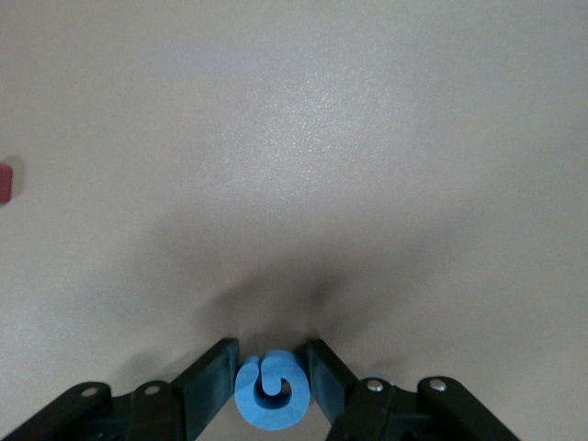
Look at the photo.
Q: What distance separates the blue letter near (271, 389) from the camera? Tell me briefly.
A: The blue letter near (271, 389) has a depth from the camera of 5.6in.
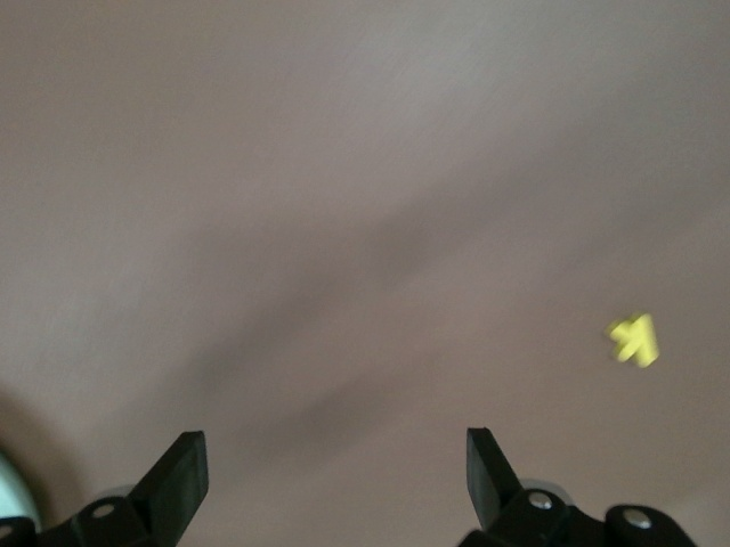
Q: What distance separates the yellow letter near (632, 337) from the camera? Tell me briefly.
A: The yellow letter near (632, 337) has a depth from the camera of 11.1in.
